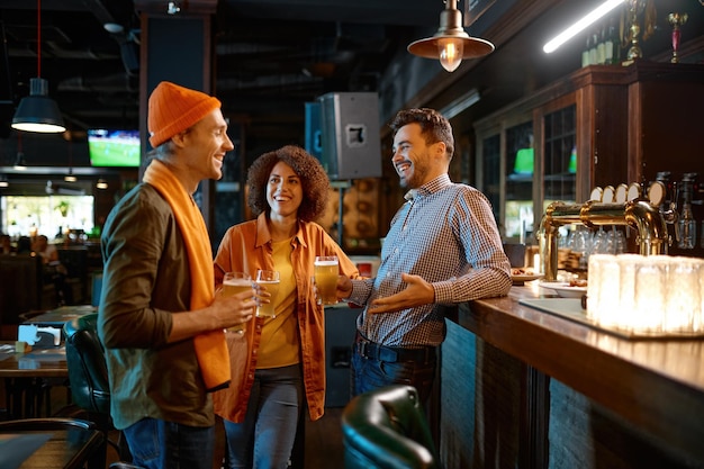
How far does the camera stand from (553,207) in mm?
2344

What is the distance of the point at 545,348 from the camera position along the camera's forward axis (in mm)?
1392

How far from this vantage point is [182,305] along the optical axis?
4.74 feet

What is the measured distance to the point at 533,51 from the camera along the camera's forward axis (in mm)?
4395

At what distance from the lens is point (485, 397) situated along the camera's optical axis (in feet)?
8.04

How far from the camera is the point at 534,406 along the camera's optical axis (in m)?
2.04

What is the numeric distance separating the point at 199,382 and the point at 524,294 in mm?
1213

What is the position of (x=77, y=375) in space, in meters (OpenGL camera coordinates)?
(-1.16, -0.59, -2.52)

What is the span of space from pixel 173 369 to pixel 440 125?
1.24 m

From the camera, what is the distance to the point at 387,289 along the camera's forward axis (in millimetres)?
2113

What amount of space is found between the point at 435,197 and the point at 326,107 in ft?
11.1

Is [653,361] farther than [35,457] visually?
No

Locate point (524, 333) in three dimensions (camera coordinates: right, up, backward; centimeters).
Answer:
(44, -25, -152)

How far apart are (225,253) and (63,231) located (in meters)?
16.2

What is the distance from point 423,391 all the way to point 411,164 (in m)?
0.80

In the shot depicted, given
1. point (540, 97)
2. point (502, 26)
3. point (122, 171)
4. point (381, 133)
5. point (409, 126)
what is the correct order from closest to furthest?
point (409, 126) < point (502, 26) < point (540, 97) < point (381, 133) < point (122, 171)

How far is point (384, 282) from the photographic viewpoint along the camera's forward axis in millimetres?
2133

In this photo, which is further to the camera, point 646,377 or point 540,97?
point 540,97

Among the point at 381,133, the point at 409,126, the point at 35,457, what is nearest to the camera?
the point at 35,457

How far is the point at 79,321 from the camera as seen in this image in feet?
8.23

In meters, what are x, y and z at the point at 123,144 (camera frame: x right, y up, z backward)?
(-3.80, 1.49, -9.91)

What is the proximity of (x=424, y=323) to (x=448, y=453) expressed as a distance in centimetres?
118

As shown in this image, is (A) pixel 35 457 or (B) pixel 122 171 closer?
(A) pixel 35 457
